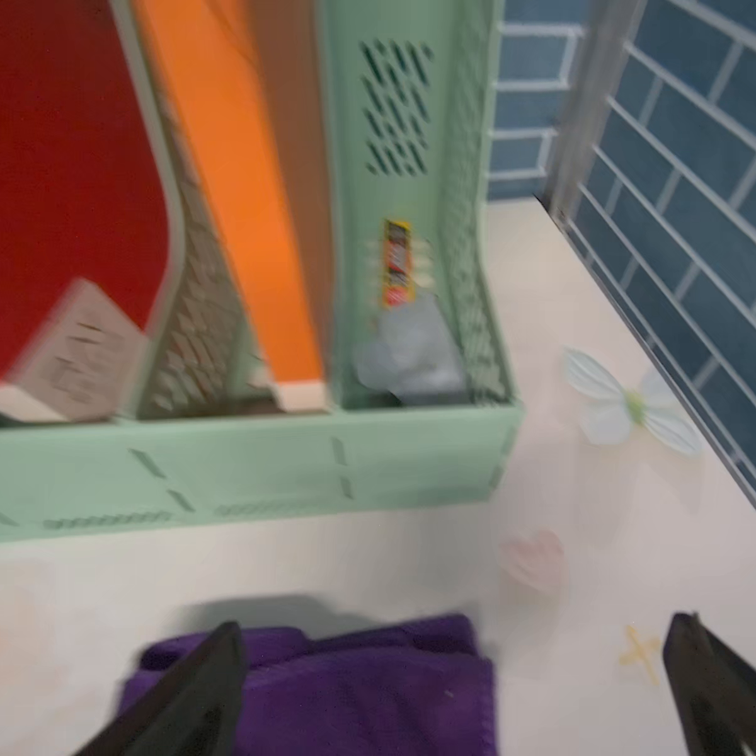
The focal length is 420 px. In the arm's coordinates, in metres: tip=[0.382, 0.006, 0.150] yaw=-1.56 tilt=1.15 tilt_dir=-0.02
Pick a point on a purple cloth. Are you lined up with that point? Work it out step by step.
Purple cloth: at (356, 688)
Spot straight below the gripper: (423, 696)
Error right in the image ≈ -0.031 m
Error up in the image ≈ 0.002 m
Image right, in the arm's axes = (cos(yaw), sin(yaw)) = (cos(-1.56), sin(-1.56)) = (0.011, -1.000)
Image up, in the arm's axes = (-sin(yaw), cos(yaw)) = (1.000, 0.011)
Move = error right × image right + error up × image up = -0.031 × (0.011, -1.000) + 0.002 × (1.000, 0.011) = (0.002, 0.031) m
Goal = tip + move = (0.382, 0.006) + (0.002, 0.031) = (0.384, 0.037) m
Length of the move = √(0.002² + 0.031²) = 0.031 m
Lined up (within 0.02 m)? 0.031 ≥ 0.02, so no
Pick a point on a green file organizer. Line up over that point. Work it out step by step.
Green file organizer: at (225, 472)
Spot straight below the gripper: (423, 696)
Error right in the image ≈ -0.097 m
Error up in the image ≈ 0.075 m
Image right, in the arm's axes = (cos(yaw), sin(yaw)) = (cos(-1.56), sin(-1.56)) = (0.011, -1.000)
Image up, in the arm's axes = (-sin(yaw), cos(yaw)) = (1.000, 0.011)
Move = error right × image right + error up × image up = -0.097 × (0.011, -1.000) + 0.075 × (1.000, 0.011) = (0.074, 0.098) m
Goal = tip + move = (0.382, 0.006) + (0.074, 0.098) = (0.456, 0.104) m
Length of the move = √(0.074² + 0.098²) = 0.123 m
Already lined up (within 0.02 m)? 0.123 ≥ 0.02, so no
